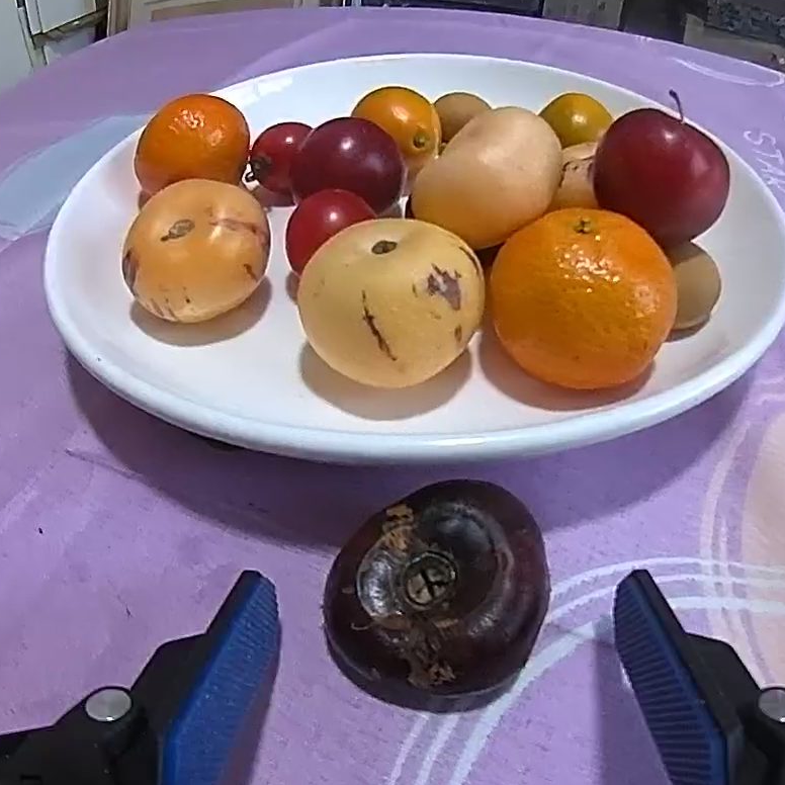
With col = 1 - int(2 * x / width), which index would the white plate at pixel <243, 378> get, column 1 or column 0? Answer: column 1
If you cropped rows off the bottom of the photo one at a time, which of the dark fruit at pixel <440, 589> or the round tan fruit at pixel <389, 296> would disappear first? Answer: the dark fruit
